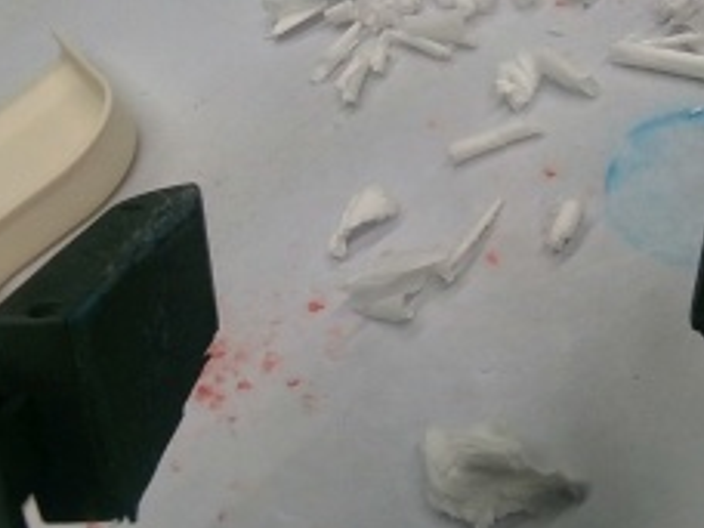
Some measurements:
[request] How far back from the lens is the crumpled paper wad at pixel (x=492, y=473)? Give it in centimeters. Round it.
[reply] About 13 centimeters.
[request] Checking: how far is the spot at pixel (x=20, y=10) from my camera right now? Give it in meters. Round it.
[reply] About 0.34 meters.
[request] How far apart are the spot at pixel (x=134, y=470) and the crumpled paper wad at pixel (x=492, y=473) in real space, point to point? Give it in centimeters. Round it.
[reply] About 7 centimeters.
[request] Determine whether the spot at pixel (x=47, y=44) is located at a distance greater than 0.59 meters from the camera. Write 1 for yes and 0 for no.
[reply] 0
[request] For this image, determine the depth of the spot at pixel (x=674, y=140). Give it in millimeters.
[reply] About 161 millimeters.
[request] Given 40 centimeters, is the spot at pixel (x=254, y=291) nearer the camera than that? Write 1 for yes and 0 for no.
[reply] 1
